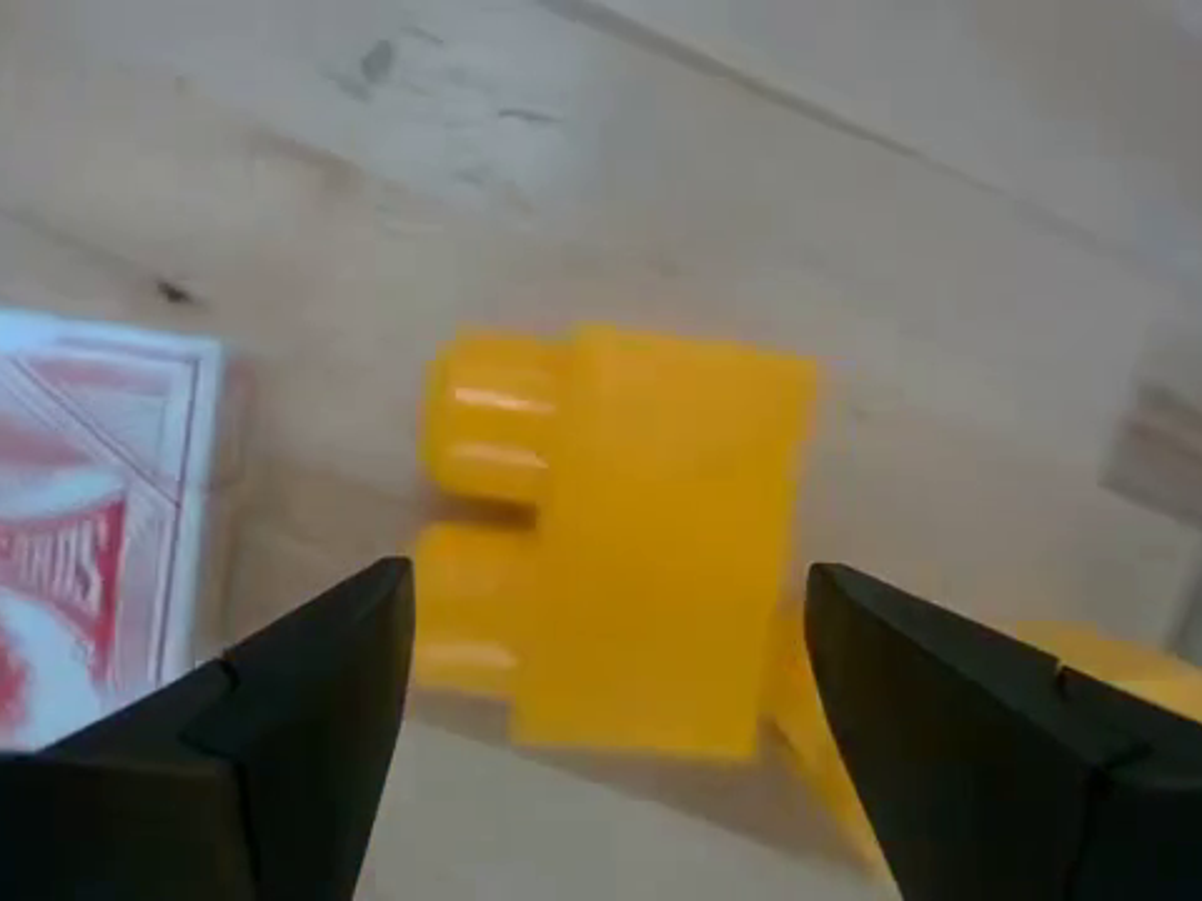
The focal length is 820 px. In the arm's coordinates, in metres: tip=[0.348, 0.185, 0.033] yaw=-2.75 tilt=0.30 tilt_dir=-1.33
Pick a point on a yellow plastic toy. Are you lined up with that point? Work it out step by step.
Yellow plastic toy: pixel (622, 429)
Where the gripper would land: (599, 570)
Error right in the picture ~ 0.003 m
Error up in the picture ~ 0.021 m
Picture right, in the arm's axes = (cos(yaw), sin(yaw)) = (cos(-2.75), sin(-2.75)) = (-0.924, -0.382)
Picture up, in the arm's axes = (-sin(yaw), cos(yaw)) = (0.382, -0.924)
Move = error right * picture right + error up * picture up = 0.003 * (-0.924, -0.382) + 0.021 * (0.382, -0.924) = (0.005, -0.021) m
Goal = tip + move = (0.348, 0.185) + (0.005, -0.021) = (0.353, 0.164) m
Length of the move = sqrt(0.005**2 + (-0.021)**2) = 0.022 m
Lined up (within 0.02 m)? 0.022 >= 0.02, so no
